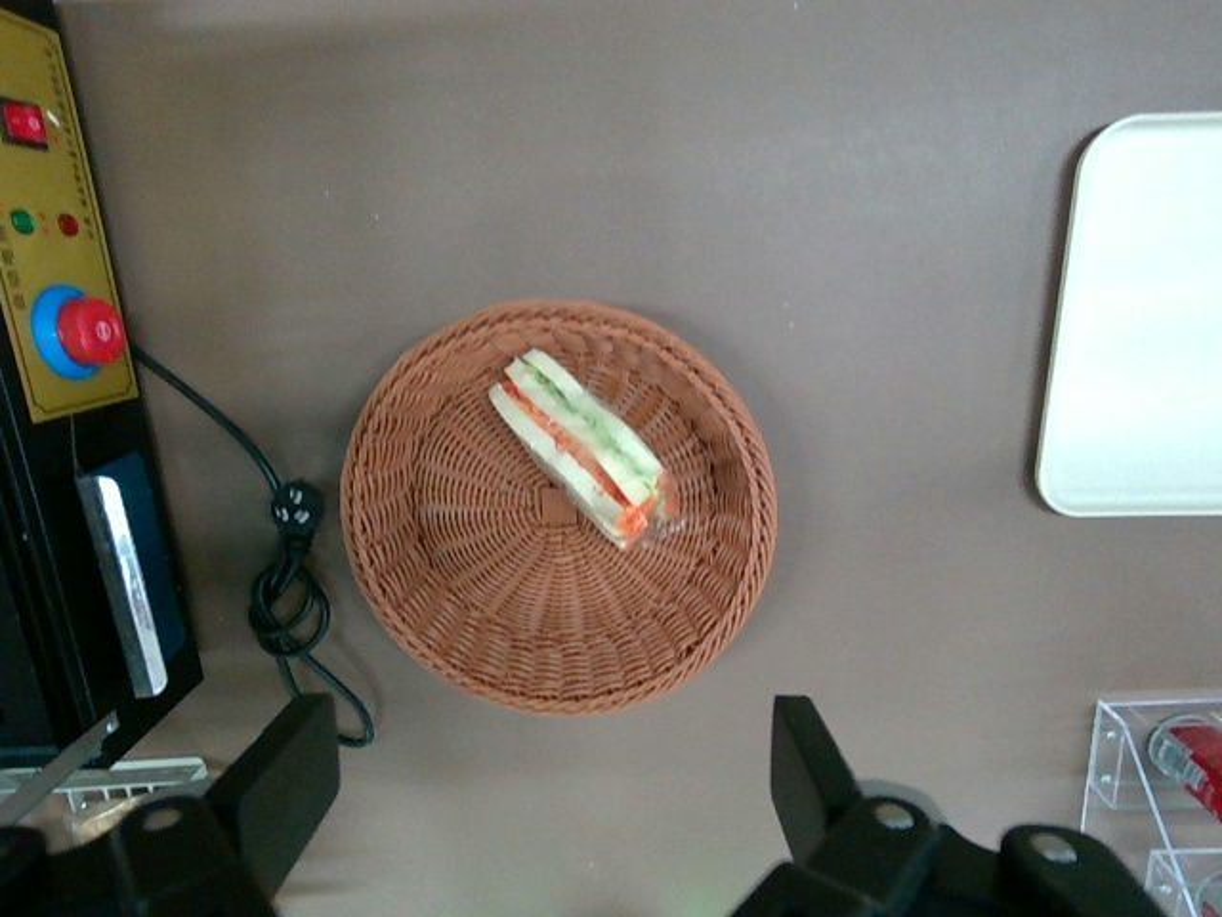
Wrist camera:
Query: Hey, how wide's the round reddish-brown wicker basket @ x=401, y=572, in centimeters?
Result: 29.2 cm
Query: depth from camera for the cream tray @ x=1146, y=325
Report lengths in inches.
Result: 19.9 in
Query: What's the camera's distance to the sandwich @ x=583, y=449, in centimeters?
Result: 44.8 cm
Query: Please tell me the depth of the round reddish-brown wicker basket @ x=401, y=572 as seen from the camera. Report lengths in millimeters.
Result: 537 mm
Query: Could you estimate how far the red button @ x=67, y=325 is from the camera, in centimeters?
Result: 45.2 cm
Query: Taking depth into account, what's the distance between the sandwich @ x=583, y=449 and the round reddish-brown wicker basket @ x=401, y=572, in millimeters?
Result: 184 mm
